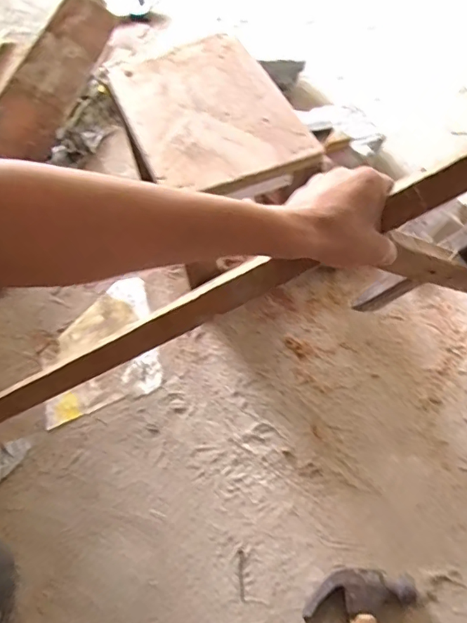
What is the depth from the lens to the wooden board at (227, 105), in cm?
69.9
